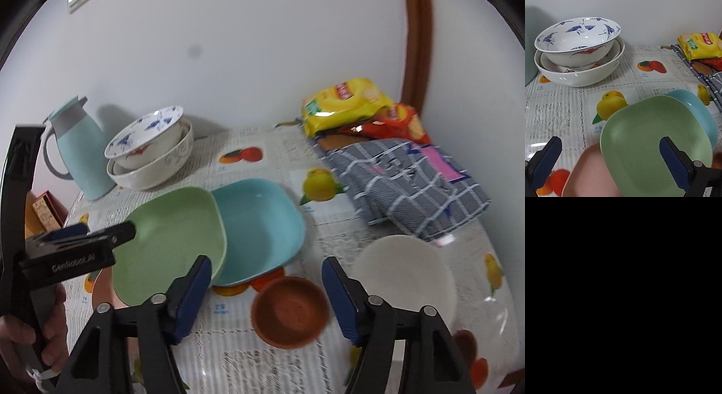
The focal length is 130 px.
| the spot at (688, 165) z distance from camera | 6.7 cm. |
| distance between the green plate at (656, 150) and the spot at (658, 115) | 5.2 cm. |
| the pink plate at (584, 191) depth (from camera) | 13.4 cm. |
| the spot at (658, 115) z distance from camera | 17.9 cm. |
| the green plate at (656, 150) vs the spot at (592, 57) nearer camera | The green plate at (656, 150). |
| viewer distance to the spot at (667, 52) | 38.5 cm. |
